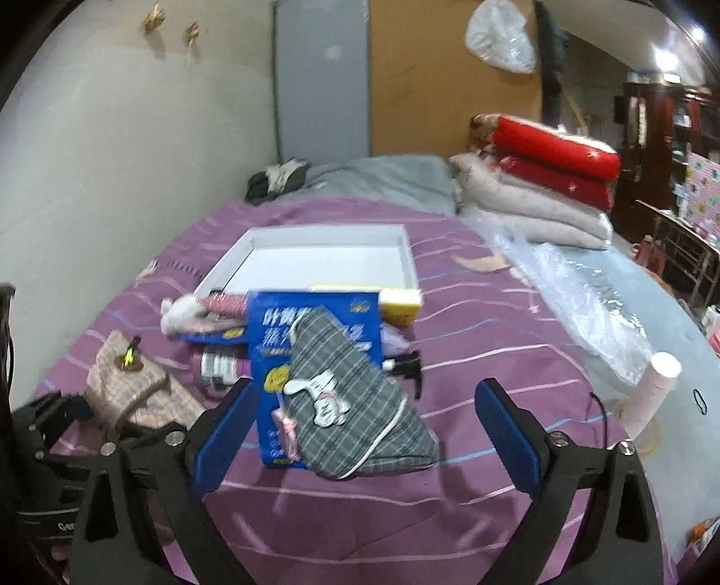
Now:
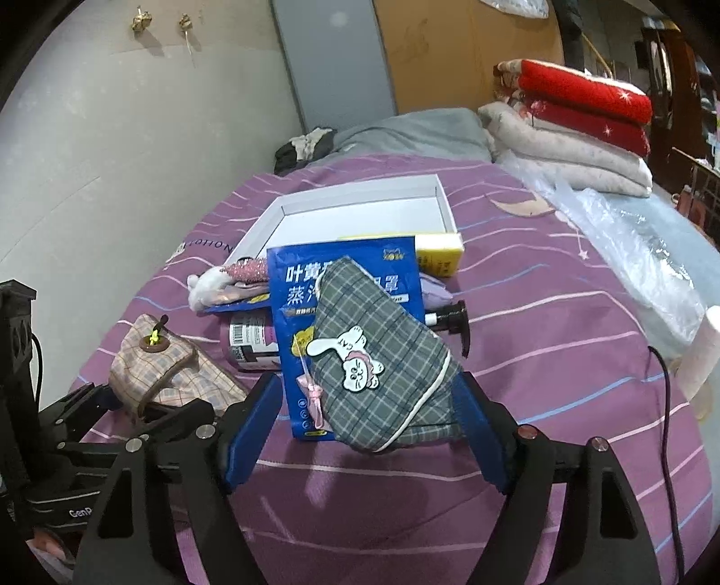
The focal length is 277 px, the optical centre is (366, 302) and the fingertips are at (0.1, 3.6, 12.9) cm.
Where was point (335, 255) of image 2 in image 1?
[308, 303]
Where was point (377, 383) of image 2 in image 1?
[343, 420]
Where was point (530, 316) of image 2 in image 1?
[479, 365]
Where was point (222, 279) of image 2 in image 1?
[196, 309]
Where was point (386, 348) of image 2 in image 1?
[352, 390]
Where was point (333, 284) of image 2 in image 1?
[308, 332]
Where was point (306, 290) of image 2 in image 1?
[281, 334]
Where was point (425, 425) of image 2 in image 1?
[382, 457]
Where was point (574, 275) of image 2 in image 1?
[522, 329]
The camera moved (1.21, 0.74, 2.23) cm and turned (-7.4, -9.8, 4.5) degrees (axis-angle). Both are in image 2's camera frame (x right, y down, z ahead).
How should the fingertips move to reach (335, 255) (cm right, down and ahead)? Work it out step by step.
Same point in image 1: (308, 303)
Lens distortion: small
Without the rotation = (308, 303) rotated by (7.4, 9.8, -4.5) degrees = (355, 270)
Shift in x = 355 - 335 = 20 px
Pixels from centre = 355 - 366 = -11 px
Depth = (focal length * move right - pixels from centre * move ahead) / shift = (277 * 1.21 - (-11) * 2.23) / 20 = (335.17 - (-24.53)) / 20 = 359.7 / 20 = 18.0 cm
Right of the camera = (x - centre x) * depth / focal length = (335 - 366) * 18.0 / 277 = -2.0 cm
Down from the camera = (y - centre y) * depth / focal length = (255 - 302) * 18.0 / 277 = -3.1 cm
From the fingertips = (right, down, depth) - fingertips = (-2.0, -3.1, 18.0) - (0.1, 3.6, 12.9) = (-2.1, -6.7, 5.1) cm
Between the fingers? no
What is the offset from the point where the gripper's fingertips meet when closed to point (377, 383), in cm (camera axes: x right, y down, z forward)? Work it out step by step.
Same point in image 1: (343, 420)
Lens distortion: small
Without the rotation = (343, 420) rotated by (7.4, 9.8, -4.5) degrees = (398, 380)
Shift in x = 398 - 377 = 21 px
Pixels from centre = 398 - 366 = 32 px
Depth = (focal length * move right - pixels from centre * move ahead) / shift = (277 * 1.21 - 32 * 2.23) / 21 = (335.17 - 71.36) / 21 = 263.81 / 21 = 12.6 cm
Right of the camera = (x - centre x) * depth / focal length = (377 - 366) * 12.6 / 277 = 0.5 cm
Down from the camera = (y - centre y) * depth / focal length = (383 - 302) * 12.6 / 277 = 3.7 cm
From the fingertips = (right, down, depth) - fingertips = (0.5, 3.7, 12.6) - (0.1, 3.6, 12.9) = (0.4, 0.1, -0.3) cm
Between the fingers? yes
